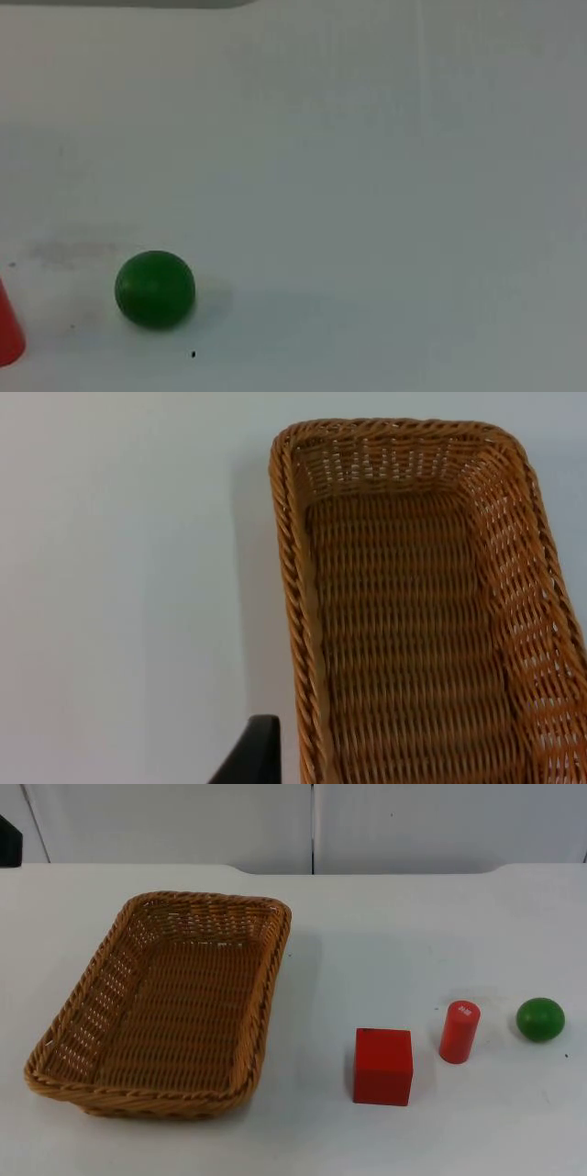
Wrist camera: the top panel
open gripper how much for the green ball seen at (153,287), in cm?
Answer: 4.4
I want to know how far the green ball seen at (153,287) is from the camera. (in cm)
Answer: 47.5
